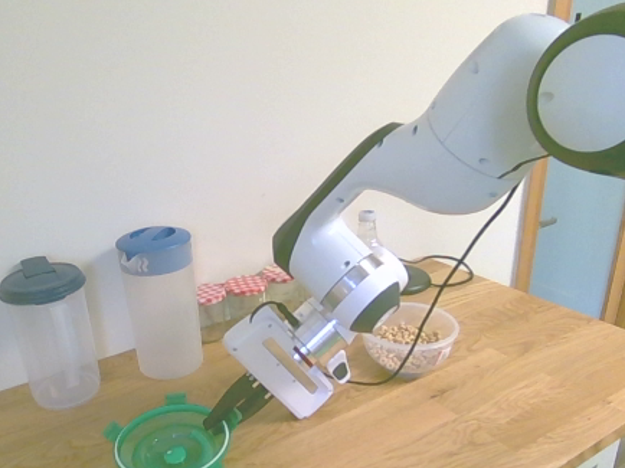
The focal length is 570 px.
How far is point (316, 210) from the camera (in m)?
0.68
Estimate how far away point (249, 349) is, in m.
0.76
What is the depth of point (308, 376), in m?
0.82
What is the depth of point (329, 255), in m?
0.70
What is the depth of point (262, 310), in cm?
75.9
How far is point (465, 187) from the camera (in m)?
0.52
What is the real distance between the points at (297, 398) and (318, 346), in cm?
10.0
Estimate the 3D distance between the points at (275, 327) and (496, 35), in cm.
42.5
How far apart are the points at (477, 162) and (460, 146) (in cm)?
2.0
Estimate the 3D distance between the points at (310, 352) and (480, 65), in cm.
42.7
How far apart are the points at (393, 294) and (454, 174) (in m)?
0.21
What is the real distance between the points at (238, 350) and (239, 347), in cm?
0.5
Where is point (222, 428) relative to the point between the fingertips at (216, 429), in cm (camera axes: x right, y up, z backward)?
0.8, 0.2, 0.1
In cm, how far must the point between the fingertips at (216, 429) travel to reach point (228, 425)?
1.9
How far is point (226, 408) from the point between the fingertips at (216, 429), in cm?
3.7
